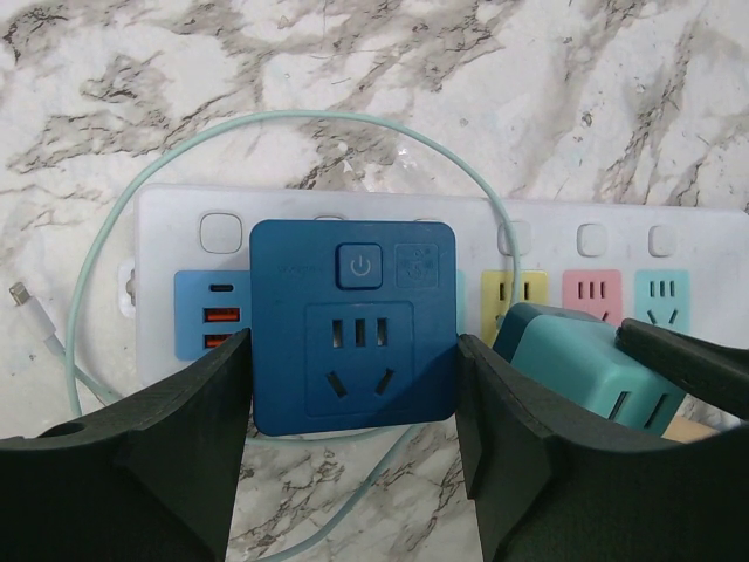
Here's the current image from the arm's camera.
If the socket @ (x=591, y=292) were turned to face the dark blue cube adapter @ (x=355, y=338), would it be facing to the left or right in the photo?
left
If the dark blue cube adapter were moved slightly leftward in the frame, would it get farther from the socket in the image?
yes
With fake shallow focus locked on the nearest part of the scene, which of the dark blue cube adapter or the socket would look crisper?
the dark blue cube adapter
